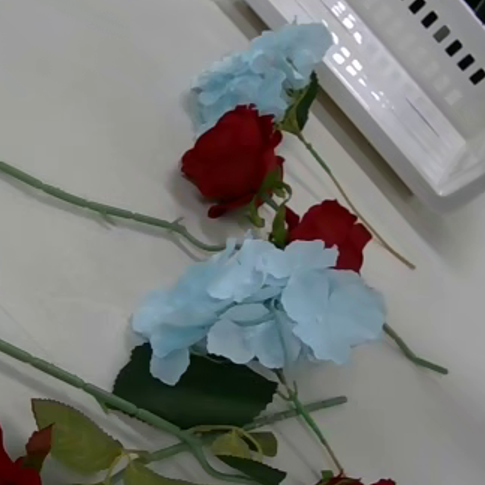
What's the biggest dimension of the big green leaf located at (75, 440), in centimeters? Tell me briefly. 5.1 cm.
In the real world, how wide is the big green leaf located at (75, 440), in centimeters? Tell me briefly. The big green leaf located at (75, 440): about 2.6 cm.
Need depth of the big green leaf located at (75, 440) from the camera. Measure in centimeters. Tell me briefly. Roughly 30.0 cm.
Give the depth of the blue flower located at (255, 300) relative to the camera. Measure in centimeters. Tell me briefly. Estimated at 34.2 cm.
